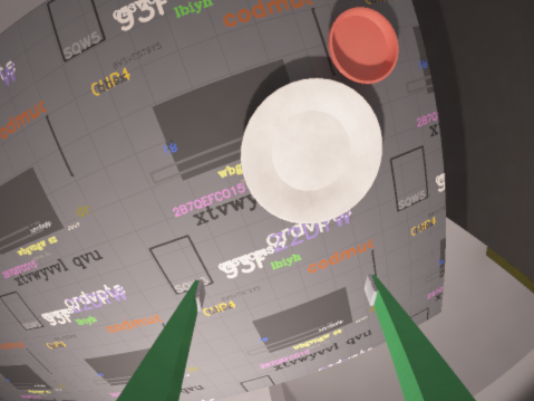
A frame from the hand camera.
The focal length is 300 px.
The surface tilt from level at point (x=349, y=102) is 27°.
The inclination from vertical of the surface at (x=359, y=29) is 90°.
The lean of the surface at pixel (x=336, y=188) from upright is 68°.
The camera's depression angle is 66°.
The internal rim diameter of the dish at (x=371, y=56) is 9.9 cm.
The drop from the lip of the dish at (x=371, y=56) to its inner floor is 1.7 cm.
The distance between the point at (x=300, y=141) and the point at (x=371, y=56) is 16.1 cm.
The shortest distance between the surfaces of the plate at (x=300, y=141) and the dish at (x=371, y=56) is 1.2 cm.
